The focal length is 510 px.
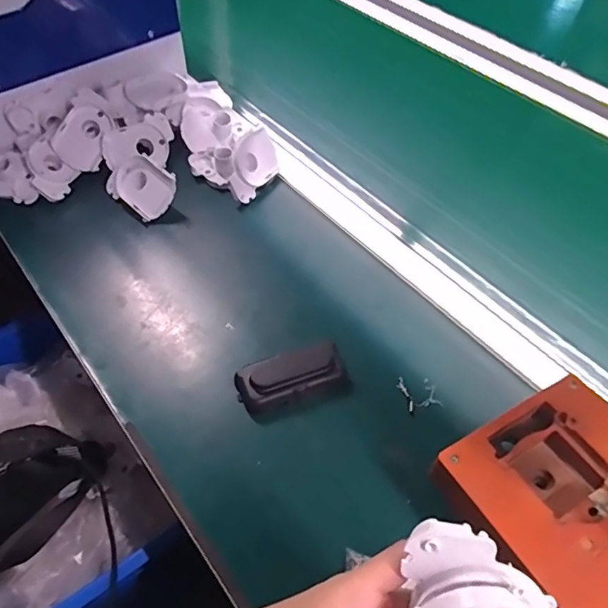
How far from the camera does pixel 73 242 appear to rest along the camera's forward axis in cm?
63.3

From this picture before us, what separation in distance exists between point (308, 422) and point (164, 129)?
17.87 inches

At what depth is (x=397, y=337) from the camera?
0.554m

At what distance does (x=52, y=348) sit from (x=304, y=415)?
42.7 centimetres

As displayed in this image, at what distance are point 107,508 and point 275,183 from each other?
0.466 metres

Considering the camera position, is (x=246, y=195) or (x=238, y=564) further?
(x=246, y=195)

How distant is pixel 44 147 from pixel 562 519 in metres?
0.689

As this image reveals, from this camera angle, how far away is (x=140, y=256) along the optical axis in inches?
24.54

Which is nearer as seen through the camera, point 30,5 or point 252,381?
point 252,381

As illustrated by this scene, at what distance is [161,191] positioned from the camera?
64.6 centimetres

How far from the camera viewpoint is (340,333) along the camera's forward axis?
54.8 centimetres

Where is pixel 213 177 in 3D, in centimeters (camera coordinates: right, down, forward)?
(-12.2, -16.6, 69.1)

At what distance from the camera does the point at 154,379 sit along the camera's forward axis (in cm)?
51.3

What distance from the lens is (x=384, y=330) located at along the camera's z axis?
56.3cm

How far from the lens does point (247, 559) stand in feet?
1.400

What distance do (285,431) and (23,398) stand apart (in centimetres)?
41.9

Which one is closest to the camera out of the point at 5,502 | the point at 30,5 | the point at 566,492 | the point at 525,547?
the point at 525,547

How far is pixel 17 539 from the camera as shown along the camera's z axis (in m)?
0.549

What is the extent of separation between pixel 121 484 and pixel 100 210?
1.145 ft

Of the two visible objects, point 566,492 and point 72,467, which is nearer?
point 566,492

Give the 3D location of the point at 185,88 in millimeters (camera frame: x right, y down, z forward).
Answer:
(-164, -292, 720)

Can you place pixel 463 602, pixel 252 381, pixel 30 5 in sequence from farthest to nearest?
1. pixel 30 5
2. pixel 252 381
3. pixel 463 602

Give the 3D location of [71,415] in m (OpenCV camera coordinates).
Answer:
(-0.318, 0.153, 0.677)
